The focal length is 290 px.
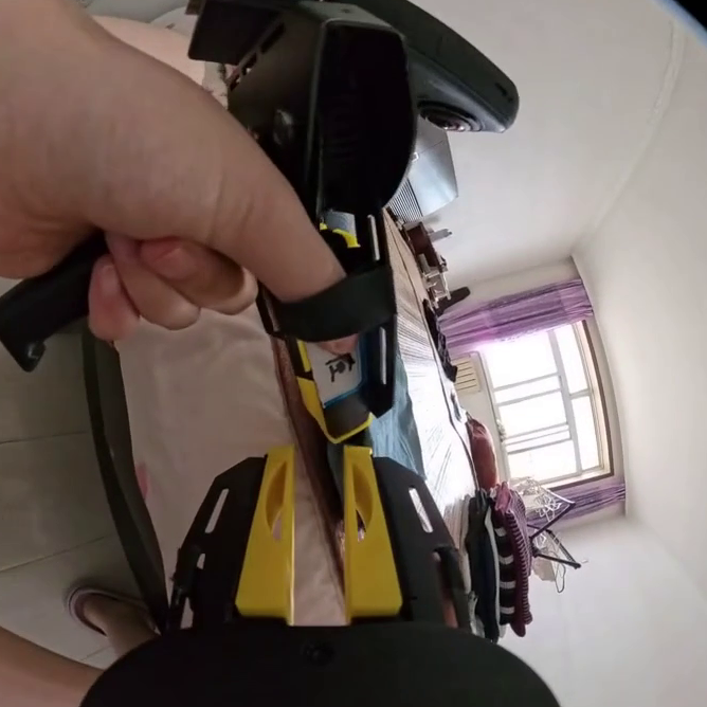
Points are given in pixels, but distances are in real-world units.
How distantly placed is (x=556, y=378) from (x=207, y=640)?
221.04 inches

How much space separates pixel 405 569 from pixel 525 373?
215.65 inches

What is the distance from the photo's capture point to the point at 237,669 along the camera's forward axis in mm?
28

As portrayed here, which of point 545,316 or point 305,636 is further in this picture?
point 545,316

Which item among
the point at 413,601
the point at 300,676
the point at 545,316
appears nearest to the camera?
the point at 300,676

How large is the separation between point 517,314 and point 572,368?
131.8 centimetres

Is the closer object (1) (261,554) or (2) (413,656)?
(2) (413,656)

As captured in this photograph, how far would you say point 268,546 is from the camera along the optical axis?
0.062 metres

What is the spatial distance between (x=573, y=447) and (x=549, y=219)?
3580 mm

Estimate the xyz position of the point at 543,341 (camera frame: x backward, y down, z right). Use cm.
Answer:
(-457.7, -34.1, 323.1)

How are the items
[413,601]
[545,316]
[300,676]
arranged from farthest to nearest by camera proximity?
[545,316] → [413,601] → [300,676]

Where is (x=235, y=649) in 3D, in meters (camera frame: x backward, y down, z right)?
(-0.032, 0.052, -0.020)

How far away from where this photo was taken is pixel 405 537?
6.9 centimetres

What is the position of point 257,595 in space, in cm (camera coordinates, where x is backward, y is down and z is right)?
(-4.9, 5.3, -2.1)

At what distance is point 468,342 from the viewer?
491.2cm

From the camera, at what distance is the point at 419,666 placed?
3.2 cm

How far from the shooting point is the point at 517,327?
4616mm

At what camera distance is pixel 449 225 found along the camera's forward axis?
3593mm

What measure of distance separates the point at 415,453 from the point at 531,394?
15.944 ft

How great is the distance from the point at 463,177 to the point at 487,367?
316.9 centimetres

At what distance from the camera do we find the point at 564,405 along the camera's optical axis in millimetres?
4321

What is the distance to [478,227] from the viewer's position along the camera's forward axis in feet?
11.984
